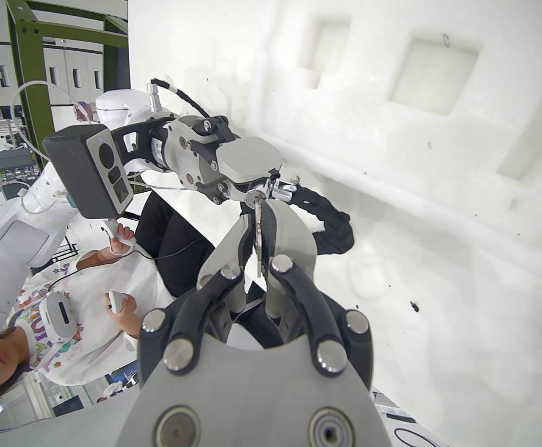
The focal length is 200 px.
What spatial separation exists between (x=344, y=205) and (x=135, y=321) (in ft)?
2.451

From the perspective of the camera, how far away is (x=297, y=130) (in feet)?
0.701

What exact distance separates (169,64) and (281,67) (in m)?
0.258

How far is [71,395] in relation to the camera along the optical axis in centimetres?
355.8

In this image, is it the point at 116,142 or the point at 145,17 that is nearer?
the point at 116,142

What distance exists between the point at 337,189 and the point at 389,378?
1.012 ft

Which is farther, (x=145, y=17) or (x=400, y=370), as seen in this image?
(x=145, y=17)

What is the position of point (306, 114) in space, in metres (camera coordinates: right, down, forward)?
(0.047, -0.103, 0.203)

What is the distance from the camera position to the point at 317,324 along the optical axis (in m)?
0.064

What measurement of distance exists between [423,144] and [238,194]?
16.5 centimetres

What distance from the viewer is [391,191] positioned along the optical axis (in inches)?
6.98

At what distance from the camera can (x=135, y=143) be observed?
223 mm

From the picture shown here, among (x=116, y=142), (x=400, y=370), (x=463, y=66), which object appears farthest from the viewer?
(x=400, y=370)

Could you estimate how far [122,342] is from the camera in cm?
65.8

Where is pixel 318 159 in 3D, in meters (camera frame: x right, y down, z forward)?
(0.060, -0.058, 0.210)

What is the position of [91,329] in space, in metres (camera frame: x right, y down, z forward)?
(-0.539, 0.368, 0.618)

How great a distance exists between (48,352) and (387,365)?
89.6 centimetres

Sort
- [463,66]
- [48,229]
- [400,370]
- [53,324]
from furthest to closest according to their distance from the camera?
[53,324]
[48,229]
[400,370]
[463,66]

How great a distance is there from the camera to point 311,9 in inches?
6.62

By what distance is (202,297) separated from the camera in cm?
7.6

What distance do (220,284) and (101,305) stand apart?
0.804 meters

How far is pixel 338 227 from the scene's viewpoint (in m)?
0.219

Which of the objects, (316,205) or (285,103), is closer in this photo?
(316,205)
